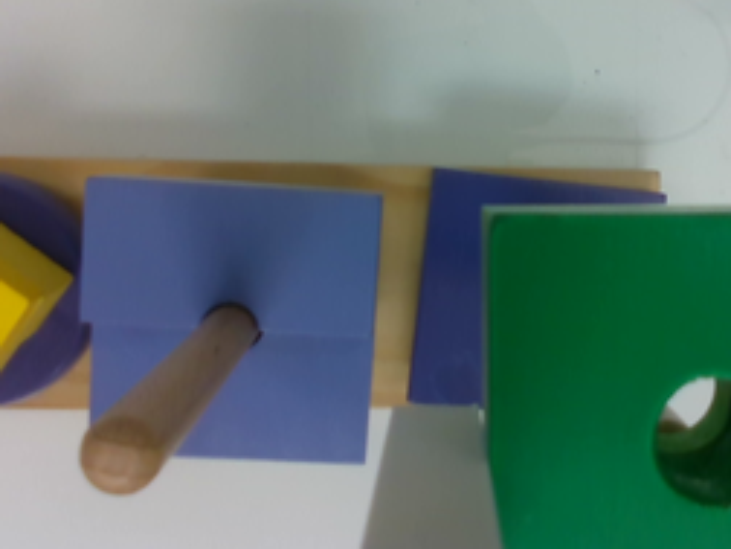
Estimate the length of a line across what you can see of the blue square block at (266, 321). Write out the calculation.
Real size ≈ 7.6 cm
Endpoints: (83, 313), (373, 327)
Size in the image = √((373 − 83)² + (327 − 313)²) = 290 px
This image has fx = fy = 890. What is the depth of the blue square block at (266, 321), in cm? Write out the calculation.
Distance = focal length × real size ÷ size in the image = 890 × 7.6 ÷ 290 = 23.3 cm
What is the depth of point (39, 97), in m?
0.322
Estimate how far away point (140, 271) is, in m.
0.238
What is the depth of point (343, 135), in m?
0.330
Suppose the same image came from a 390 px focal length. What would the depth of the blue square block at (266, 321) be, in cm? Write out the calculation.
Distance = focal length × real size ÷ size in the image = 390 × 7.6 ÷ 290 = 10.2 cm
